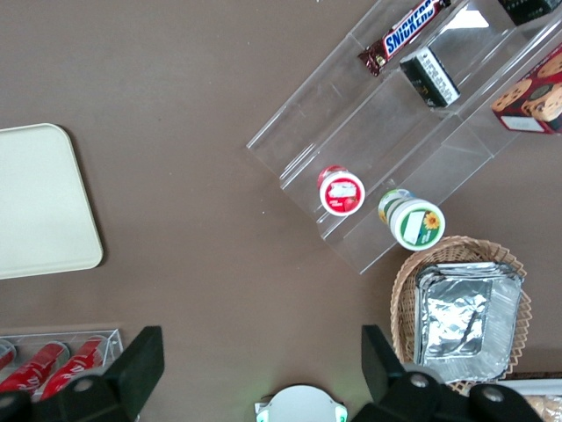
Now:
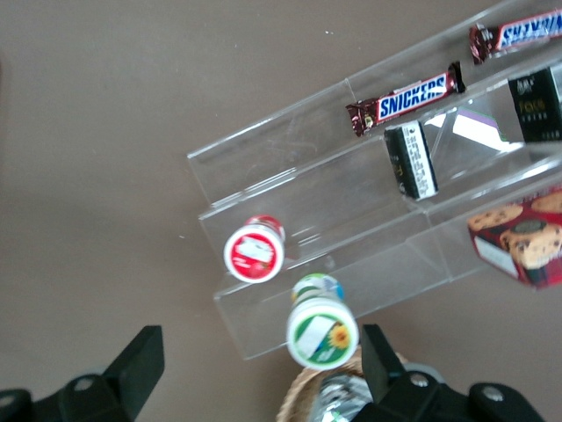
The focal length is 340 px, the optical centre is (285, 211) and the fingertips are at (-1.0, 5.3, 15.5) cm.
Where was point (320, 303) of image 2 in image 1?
[408, 204]
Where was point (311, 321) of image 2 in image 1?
[408, 218]
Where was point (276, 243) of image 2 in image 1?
[355, 179]
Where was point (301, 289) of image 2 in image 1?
[386, 205]
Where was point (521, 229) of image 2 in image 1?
[535, 96]
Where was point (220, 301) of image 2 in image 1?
[327, 238]
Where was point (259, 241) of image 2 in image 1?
[343, 182]
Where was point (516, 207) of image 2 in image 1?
[526, 81]
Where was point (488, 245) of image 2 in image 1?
[514, 118]
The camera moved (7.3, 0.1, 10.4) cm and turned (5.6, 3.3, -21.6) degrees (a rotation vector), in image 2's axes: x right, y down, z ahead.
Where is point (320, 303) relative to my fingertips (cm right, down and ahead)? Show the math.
Same point in image 1: (408, 204)
Lens distortion: small
With the camera's turn undone = (408, 204) rotated by (-5.6, -3.3, 21.6) degrees = (376, 278)
Disparity in x = 376 - 320 = 56 px
Pixels from centre = 376 - 285 = 91 px
Depth = (focal length · move right - pixels from centre · move ahead) / disparity = (340 · 7.3 - 91 · 10.4) / 56 = (2482 - 946.4) / 56 = 1535.6 / 56 = 27.4 cm
Right of the camera = (x - centre x) · depth / focal length = (320 - 285) · 27.4 / 340 = 2.8 cm
Down from the camera = (y - centre y) · depth / focal length = (303 - 211) · 27.4 / 340 = 7.4 cm
Offset = (right, down, depth) - fingertips = (2.8, 7.4, 27.4) - (-1.0, 5.3, 15.5) = (3.8, 2.1, 11.9) cm
If I closed now, would that point be between the fingertips? no
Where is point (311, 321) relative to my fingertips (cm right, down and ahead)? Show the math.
Same point in image 1: (408, 218)
Lens distortion: small
With the camera's turn undone = (408, 218) rotated by (-5.6, -3.3, 21.6) degrees = (371, 291)
Disparity in x = 371 - 311 = 60 px
Pixels from centre = 371 - 285 = 86 px
Depth = (focal length · move right - pixels from centre · move ahead) / disparity = (340 · 7.3 - 86 · 10.4) / 60 = (2482 - 894.4) / 60 = 1587.6 / 60 = 26.5 cm
Right of the camera = (x - centre x) · depth / focal length = (311 - 285) · 26.5 / 340 = 2.0 cm
Down from the camera = (y - centre y) · depth / focal length = (321 - 211) · 26.5 / 340 = 8.6 cm
Offset = (right, down, depth) - fingertips = (2.0, 8.6, 26.5) - (-1.0, 5.3, 15.5) = (3.0, 3.3, 11.0) cm
If I closed now, would that point be between the fingertips? no
